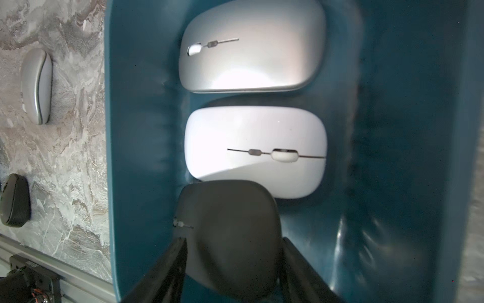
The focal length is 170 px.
Input: How far sideways must you move the gripper to be aligned with the glossy white mouse seen at column 256, row 147, in millimetres? Answer in a sentence.
Output: The side-to-side move that centers the gripper on the glossy white mouse seen at column 256, row 147 is 15 mm to the right.
Input: How far sideways must you move the gripper to be aligned with the silver-grey mouse seen at column 251, row 49, in millimetres? Answer in a sentence.
Output: The side-to-side move that centers the gripper on the silver-grey mouse seen at column 251, row 49 is 11 mm to the right.
Input: Shift needed to aim at the matte black computer mouse seen at column 230, row 215, excluding any forward motion, in millimetres? Answer in a sentence.
Output: For the TCP to aim directly at the matte black computer mouse seen at column 230, row 215, the required in-plane correction is 2 mm to the left and 15 mm up.
